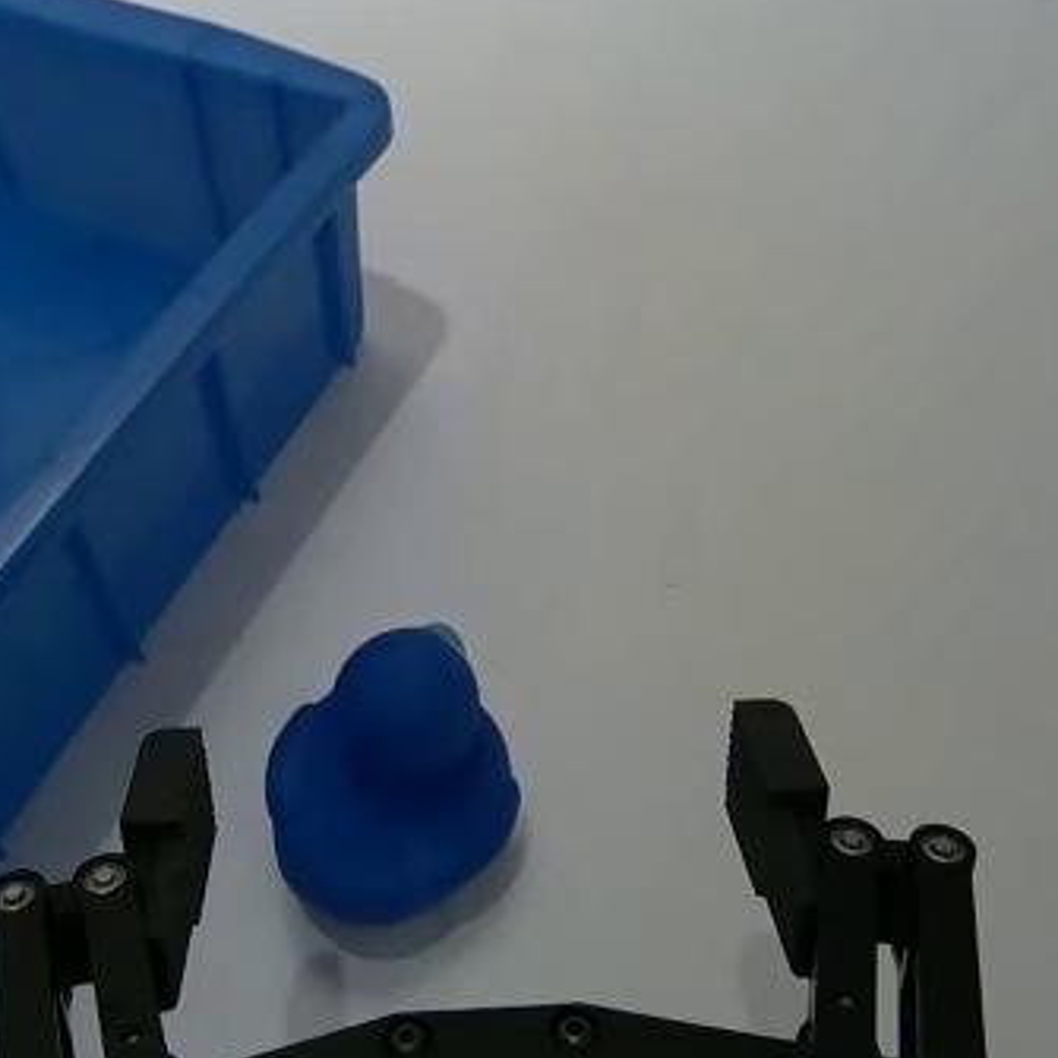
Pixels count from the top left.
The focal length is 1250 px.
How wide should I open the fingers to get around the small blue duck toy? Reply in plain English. roughly 5 cm
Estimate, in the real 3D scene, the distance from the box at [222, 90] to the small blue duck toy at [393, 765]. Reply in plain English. Somewhere around 17 cm.
